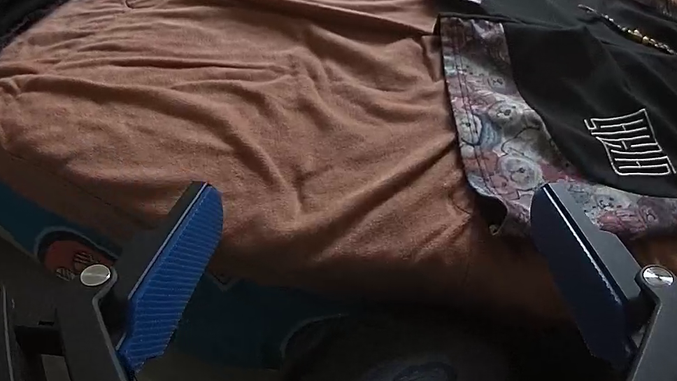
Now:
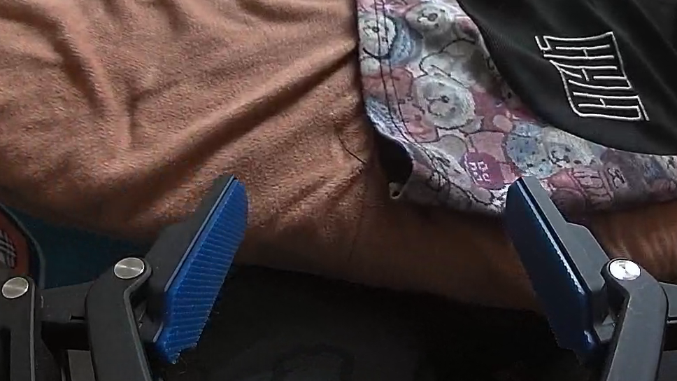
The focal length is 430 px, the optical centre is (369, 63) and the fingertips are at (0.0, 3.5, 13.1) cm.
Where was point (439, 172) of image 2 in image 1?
[523, 214]
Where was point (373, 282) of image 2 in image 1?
[480, 297]
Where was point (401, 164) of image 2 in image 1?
[497, 211]
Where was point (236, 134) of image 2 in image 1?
[381, 199]
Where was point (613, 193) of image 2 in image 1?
[647, 226]
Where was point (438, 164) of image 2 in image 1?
[522, 210]
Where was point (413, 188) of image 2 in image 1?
[508, 224]
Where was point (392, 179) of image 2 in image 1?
[491, 223]
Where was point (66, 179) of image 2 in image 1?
[253, 233]
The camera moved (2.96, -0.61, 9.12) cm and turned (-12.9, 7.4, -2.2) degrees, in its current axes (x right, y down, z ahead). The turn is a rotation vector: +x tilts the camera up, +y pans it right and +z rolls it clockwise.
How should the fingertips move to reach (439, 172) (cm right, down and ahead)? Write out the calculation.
Same point in image 1: (523, 214)
Lens distortion: too large to triangulate
Depth ≈ 16.6 cm
Right of the camera = (x - centre x) × depth / focal length = (439 - 369) × 16.6 / 430 = 2.7 cm
Down from the camera = (y - centre y) × depth / focal length = (172 - 63) × 16.6 / 430 = 4.2 cm
Offset = (right, down, depth) - fingertips = (2.7, 4.2, 16.6) - (0.0, 3.5, 13.1) = (2.7, 0.7, 3.5) cm
Would closing now pinch that exact spot? no
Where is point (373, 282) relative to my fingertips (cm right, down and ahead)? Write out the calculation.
Same point in image 1: (480, 297)
Lens distortion: too large to triangulate
Depth ≈ 17.3 cm
Right of the camera ≈ 0.2 cm
Down from the camera ≈ 9.7 cm
Offset = (right, down, depth) - fingertips = (0.2, 9.7, 17.3) - (0.0, 3.5, 13.1) = (0.2, 6.2, 4.2) cm
Would closing now pinch that exact spot? no
